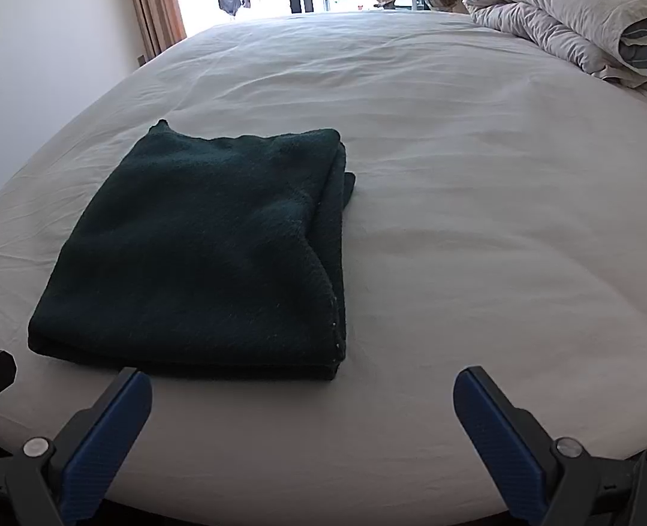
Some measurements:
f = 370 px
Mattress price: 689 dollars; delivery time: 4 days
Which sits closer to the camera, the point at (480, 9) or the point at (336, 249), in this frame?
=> The point at (336, 249) is in front.
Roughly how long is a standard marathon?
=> About 42 kilometres
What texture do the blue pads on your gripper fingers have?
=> The blue pads have a finely ridged texture.
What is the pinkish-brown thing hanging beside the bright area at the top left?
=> It looks like a curtain.
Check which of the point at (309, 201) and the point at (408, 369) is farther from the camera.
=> The point at (309, 201), I'd say.
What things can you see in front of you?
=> Folded dark cloth, bed with pale sheet, bunched-up bedding, curtain, wall, gripper fingers
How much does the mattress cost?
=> The mattress costs 689 dollars.
